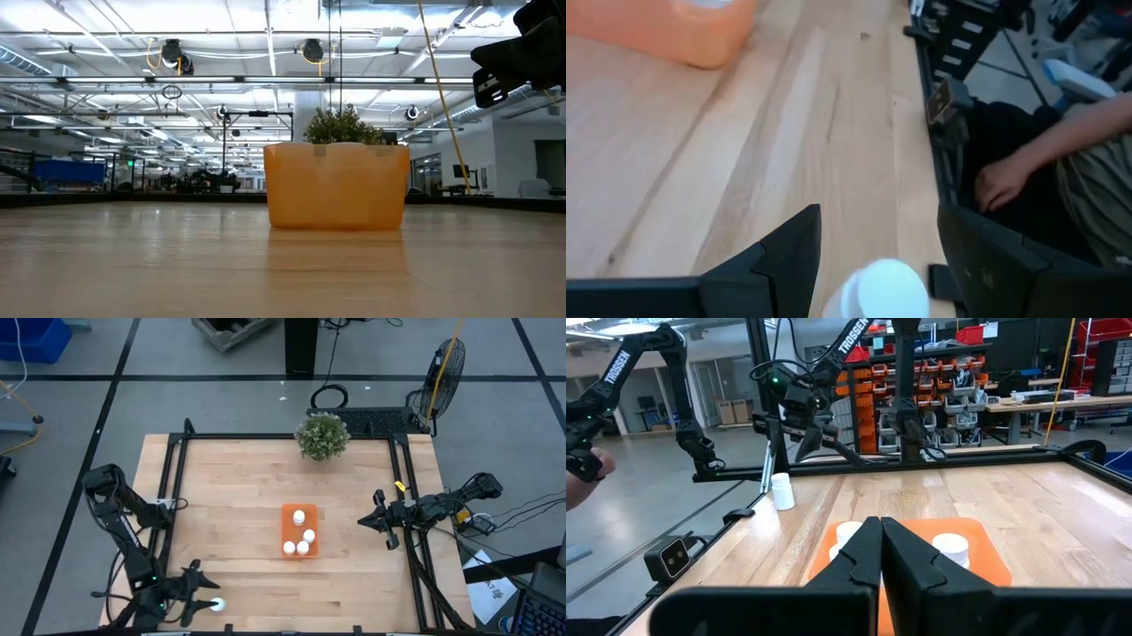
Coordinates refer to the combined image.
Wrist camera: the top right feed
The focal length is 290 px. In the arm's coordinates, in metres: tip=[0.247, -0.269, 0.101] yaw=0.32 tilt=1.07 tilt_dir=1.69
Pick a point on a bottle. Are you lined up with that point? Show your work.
Bottle: pixel (880, 290)
Going straight down, the gripper lands at: (810, 288)
Gap right in the picture ≈ 0.012 m
Gap up in the picture ≈ -0.020 m
Picture right, in the arm's axes = (cos(yaw), sin(yaw)) = (cos(0.32), sin(0.32)) = (0.949, 0.315)
Picture up, in the arm's axes = (-sin(yaw), cos(yaw)) = (-0.315, 0.949)
Move = gap right * picture right + gap up * picture up = 0.012 * (0.949, 0.315) + (-0.020) * (-0.315, 0.949) = (0.018, -0.015) m
Goal = tip + move = (0.247, -0.269) + (0.018, -0.015) = (0.265, -0.284) m
Distance to move = sqrt(0.018^2 + (-0.015)^2) = 0.023 m
Lined up (within 0.02 m)? 0.023 >= 0.02, so no
